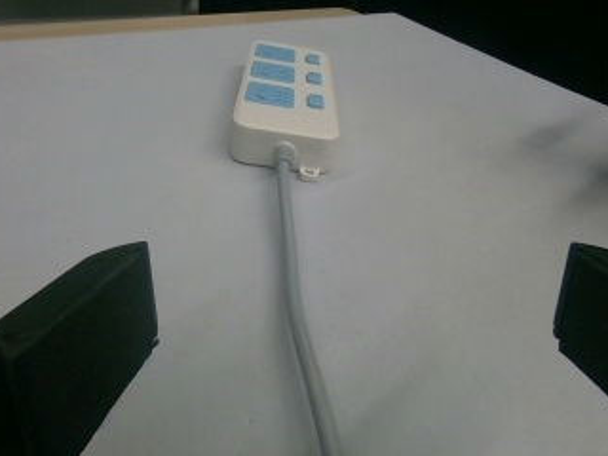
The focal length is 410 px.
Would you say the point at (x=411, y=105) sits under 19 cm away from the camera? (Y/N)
N

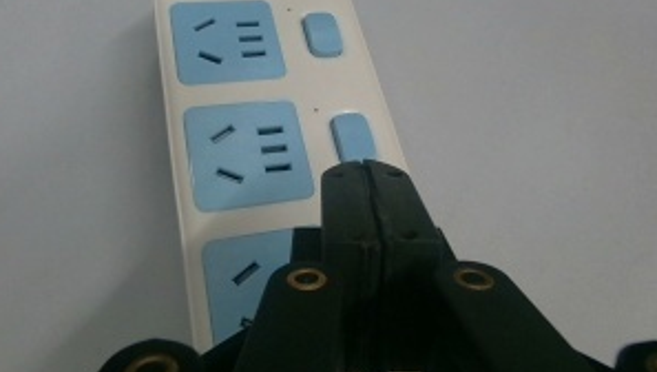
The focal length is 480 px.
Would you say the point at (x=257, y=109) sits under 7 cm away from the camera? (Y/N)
N

